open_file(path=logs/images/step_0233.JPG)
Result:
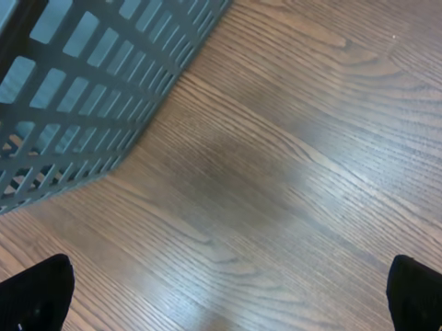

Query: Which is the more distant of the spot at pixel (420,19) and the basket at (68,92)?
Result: That's the spot at pixel (420,19).
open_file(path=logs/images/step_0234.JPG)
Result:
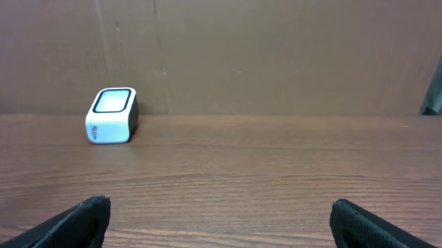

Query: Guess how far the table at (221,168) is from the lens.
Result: About 16.5 inches.
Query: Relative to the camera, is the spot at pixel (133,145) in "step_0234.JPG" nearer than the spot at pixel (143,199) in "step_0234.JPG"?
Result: No
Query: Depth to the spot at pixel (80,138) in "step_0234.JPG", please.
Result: Roughly 20.7 inches.
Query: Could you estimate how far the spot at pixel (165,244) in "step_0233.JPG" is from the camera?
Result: Close to 15.1 inches.
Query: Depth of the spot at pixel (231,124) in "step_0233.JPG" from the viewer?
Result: 14.3 inches, roughly.
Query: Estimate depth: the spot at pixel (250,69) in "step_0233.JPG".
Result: Its depth is about 14.0 inches.
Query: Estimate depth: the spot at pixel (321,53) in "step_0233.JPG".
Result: Somewhere near 13.4 inches.
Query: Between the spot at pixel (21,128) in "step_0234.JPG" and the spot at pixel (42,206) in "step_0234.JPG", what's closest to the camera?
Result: The spot at pixel (42,206) in "step_0234.JPG" is in front.
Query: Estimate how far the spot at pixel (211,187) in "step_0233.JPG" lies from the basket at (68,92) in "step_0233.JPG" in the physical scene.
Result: About 8.2 inches apart.
